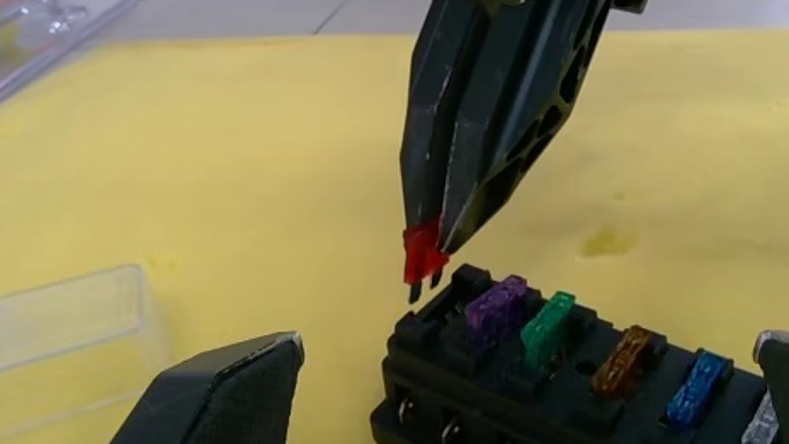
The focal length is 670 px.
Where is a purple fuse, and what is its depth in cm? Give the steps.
Location: (497, 313)
Opposite edges: (486, 292), (513, 332)
Span in pixels = √((513 − 486)² + (332 − 292)²) = 48 px
Actual span ≈ 1.2 cm
Depth = focal length × actual span ÷ span in pixels = 670 × 1.2 ÷ 48 = 16.8 cm
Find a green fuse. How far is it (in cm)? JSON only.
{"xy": [543, 335], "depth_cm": 14.8}
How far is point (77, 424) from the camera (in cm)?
19.1
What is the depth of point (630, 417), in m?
0.14
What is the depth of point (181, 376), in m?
0.08
